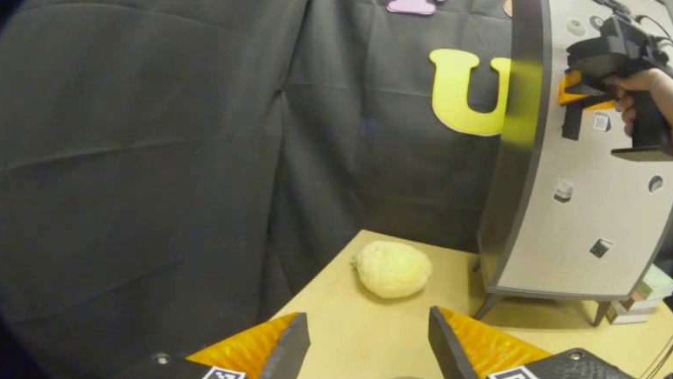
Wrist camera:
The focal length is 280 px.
(1) Compute the norm of the vector from the surface at <471, 354> to the table at <353, 349>. Report lengths in centimetres.
Solution: 44.8cm
(2) What is the depth value of the surface at <434, 40>, in centimetres?
Solution: 78.5cm
(3) What's the range from the camera to the surface at <399, 186>, in centimetres?
Solution: 92.3cm
